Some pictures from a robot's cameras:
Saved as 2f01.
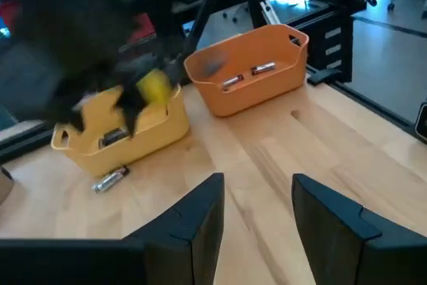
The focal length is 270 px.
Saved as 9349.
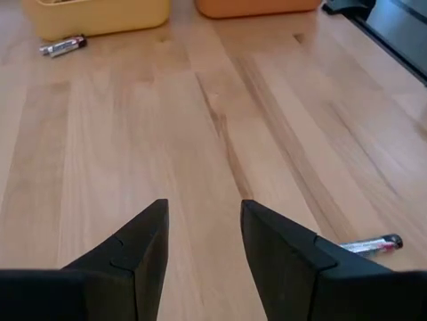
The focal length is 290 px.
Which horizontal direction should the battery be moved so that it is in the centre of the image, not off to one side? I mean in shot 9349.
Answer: left
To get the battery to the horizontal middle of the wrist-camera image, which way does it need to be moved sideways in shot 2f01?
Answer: right
